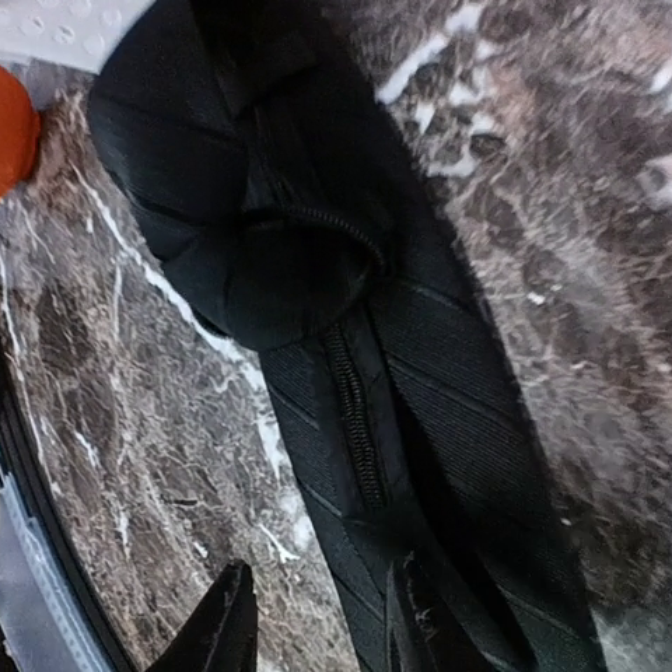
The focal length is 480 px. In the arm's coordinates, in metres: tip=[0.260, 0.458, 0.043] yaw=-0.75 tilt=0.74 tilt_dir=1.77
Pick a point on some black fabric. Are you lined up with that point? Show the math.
Black fabric: at (324, 265)
Going straight down, the gripper lands at: (377, 541)
Gap right in the image ≈ -0.008 m
Gap up in the image ≈ 0.068 m
Image right, in the arm's axes = (cos(yaw), sin(yaw)) = (cos(-0.75), sin(-0.75)) = (0.732, -0.682)
Image up, in the arm's axes = (-sin(yaw), cos(yaw)) = (0.682, 0.732)
Move = gap right · image right + gap up · image up = -0.008 · (0.732, -0.682) + 0.068 · (0.682, 0.732) = (0.041, 0.055) m
New position = tip + move = (0.260, 0.458) + (0.041, 0.055) = (0.301, 0.513) m
Length of the move = √(0.041² + 0.055²) = 0.069 m
Lined up (within 0.02 m)? 0.069 ≥ 0.02, so no
